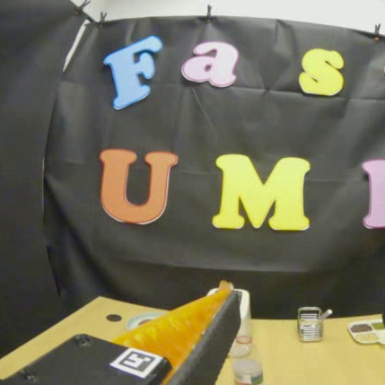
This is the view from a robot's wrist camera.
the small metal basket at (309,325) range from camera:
73.4 cm
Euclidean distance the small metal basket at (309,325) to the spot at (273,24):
138.6 cm
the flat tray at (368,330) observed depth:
69.4 cm
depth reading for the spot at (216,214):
106.6 cm
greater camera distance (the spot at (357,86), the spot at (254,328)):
The spot at (357,86)
